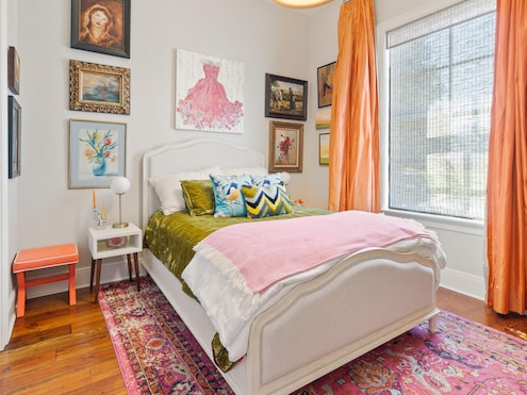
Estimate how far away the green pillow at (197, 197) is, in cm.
244.7
